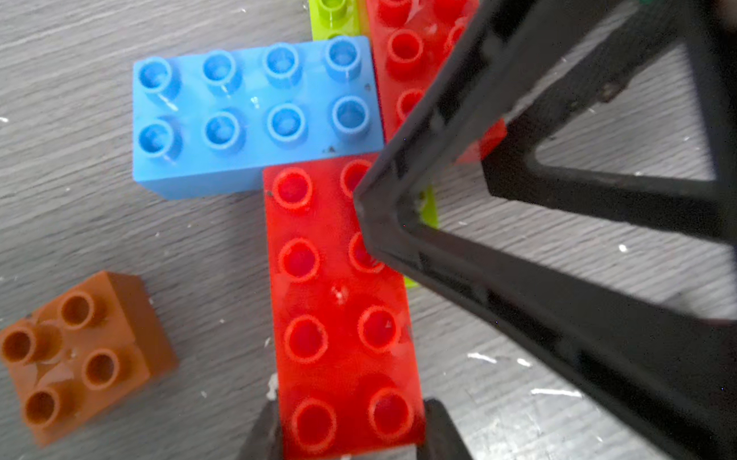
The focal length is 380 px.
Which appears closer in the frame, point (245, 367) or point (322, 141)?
point (322, 141)

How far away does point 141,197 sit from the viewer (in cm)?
12.5

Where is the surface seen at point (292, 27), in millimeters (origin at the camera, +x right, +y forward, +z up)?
(-29, 140, 73)

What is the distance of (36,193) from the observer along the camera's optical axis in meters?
0.121

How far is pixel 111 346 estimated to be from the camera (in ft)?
0.326

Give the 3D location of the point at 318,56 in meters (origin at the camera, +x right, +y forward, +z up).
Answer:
(-0.014, 0.099, 0.043)

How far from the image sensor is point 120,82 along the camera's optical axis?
0.429ft

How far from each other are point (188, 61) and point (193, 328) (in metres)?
0.075

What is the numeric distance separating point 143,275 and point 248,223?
0.037 metres

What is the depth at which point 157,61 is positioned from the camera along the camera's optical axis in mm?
92

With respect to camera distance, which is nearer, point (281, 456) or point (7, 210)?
point (281, 456)

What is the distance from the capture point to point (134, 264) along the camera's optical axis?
4.77 inches

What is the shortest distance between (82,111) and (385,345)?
13.0cm

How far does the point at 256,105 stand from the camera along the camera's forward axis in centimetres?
9.5

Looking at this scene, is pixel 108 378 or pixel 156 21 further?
pixel 156 21

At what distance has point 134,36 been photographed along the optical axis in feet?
0.440

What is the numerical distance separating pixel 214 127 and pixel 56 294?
79 millimetres

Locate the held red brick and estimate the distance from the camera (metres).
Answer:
[339, 307], 0.086 metres
